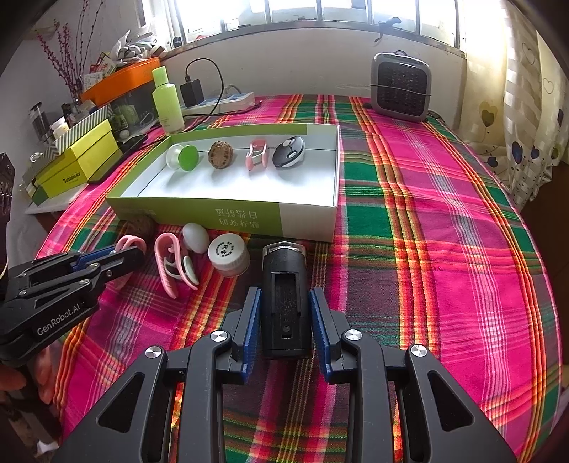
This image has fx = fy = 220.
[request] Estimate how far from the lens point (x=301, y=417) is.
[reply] 8.9 cm
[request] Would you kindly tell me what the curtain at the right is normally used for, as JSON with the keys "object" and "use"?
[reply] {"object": "curtain", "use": "covering a window to block light or give privacy"}
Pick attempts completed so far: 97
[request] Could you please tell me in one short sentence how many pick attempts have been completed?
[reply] So far, 97 pick attempts have been completed.
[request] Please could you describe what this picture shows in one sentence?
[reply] The picture shows black gripper arms reaching over a table with a plaid cloth, where a black object, several small items and an open box sit in front of a window.
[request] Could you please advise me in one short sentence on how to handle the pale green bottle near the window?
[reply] Please grip it gently around its body and keep it upright in case it holds liquid.
